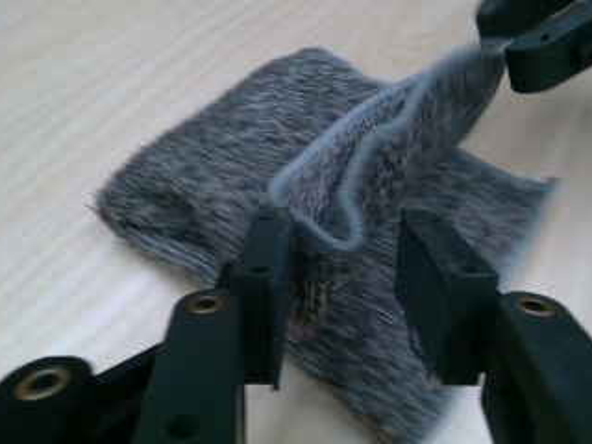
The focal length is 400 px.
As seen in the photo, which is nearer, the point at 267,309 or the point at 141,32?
the point at 267,309

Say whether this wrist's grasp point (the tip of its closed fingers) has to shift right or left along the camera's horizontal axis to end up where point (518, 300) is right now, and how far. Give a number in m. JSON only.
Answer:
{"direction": "right", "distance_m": 0.024}

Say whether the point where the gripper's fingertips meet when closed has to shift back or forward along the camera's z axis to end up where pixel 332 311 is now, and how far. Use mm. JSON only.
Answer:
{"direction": "forward", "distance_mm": 40}

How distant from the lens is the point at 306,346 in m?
0.146

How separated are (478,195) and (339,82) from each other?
87 millimetres

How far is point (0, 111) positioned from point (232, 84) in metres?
0.119

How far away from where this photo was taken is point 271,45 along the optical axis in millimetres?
254

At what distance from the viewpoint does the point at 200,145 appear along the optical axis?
0.547 feet

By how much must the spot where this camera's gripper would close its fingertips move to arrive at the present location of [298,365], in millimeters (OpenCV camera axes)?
(-13, 45, 33)

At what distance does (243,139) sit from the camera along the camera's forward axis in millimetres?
170

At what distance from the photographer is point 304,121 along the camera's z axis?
7.09 inches

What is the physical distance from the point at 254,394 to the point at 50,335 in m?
0.077

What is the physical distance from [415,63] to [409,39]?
26 millimetres

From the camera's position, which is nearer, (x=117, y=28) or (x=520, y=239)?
(x=520, y=239)

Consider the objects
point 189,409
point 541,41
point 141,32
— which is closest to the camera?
point 189,409

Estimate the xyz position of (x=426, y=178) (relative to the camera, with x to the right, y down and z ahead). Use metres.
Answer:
(0.064, -0.021, 0.195)

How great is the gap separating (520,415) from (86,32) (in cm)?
29.2

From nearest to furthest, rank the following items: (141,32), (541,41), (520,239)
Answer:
(541,41) → (520,239) → (141,32)

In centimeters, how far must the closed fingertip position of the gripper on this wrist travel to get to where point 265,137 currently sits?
7.8

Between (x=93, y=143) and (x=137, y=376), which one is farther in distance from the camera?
(x=93, y=143)

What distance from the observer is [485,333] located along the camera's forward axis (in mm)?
71

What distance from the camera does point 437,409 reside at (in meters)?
0.137

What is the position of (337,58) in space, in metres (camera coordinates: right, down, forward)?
(0.021, -0.083, 0.202)

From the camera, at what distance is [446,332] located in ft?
0.236

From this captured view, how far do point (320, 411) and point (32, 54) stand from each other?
9.83 inches

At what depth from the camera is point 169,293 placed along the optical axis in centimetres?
16.0

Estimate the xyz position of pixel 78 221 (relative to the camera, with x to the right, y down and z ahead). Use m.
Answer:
(-0.093, 0.000, 0.176)
